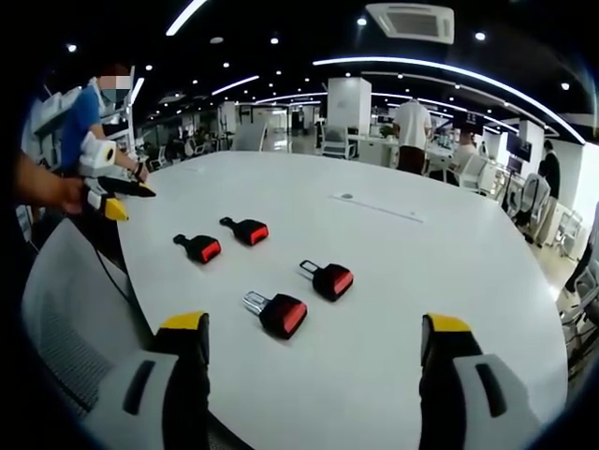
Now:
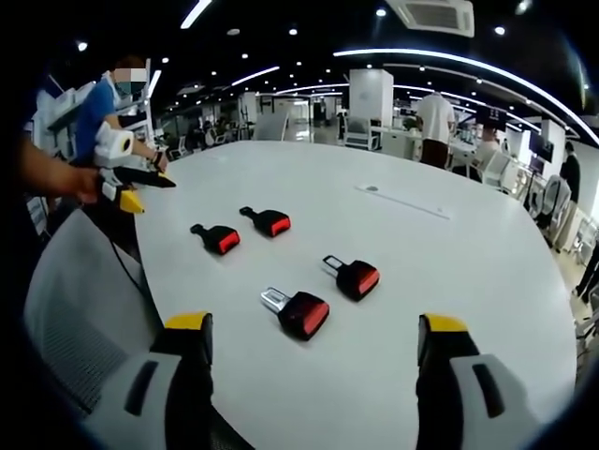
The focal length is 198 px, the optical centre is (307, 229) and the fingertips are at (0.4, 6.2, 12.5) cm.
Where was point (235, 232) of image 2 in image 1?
[216, 241]
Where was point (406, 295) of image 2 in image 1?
[382, 295]
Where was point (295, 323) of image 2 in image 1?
[275, 324]
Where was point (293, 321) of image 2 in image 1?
[274, 322]
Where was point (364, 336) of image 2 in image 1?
[341, 333]
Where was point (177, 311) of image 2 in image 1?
[174, 313]
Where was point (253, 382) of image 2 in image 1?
[239, 379]
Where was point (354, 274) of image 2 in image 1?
[329, 276]
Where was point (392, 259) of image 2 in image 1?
[367, 260]
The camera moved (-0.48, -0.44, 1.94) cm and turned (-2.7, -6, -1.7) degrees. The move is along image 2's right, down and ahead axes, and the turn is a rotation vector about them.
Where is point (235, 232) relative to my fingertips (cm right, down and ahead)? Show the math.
In image 1: (216, 241)
Lens distortion: small
Corrected for the turn = (216, 241) rotated by (2.7, 6, 1.7) degrees = (240, 229)
Parallax in x = 240 - 235 = 5 px, too small to triangulate
Estimated depth ≈ 34.5 cm
Right of the camera ≈ -13.1 cm
Down from the camera ≈ 0.5 cm
From the fingertips = (right, down, depth) - fingertips = (-13.1, 0.5, 34.5) - (0.4, 6.2, 12.5) = (-13.5, -5.7, 22.0) cm
Between the fingers? no
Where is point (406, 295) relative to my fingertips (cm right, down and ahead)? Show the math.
In image 1: (382, 295)
Lens distortion: too large to triangulate
Estimated depth ≈ 25.2 cm
Right of the camera ≈ 14.5 cm
Down from the camera ≈ 9.7 cm
From the fingertips = (right, down, depth) - fingertips = (14.5, 9.7, 25.2) - (0.4, 6.2, 12.5) = (14.1, 3.5, 12.7) cm
Between the fingers? no
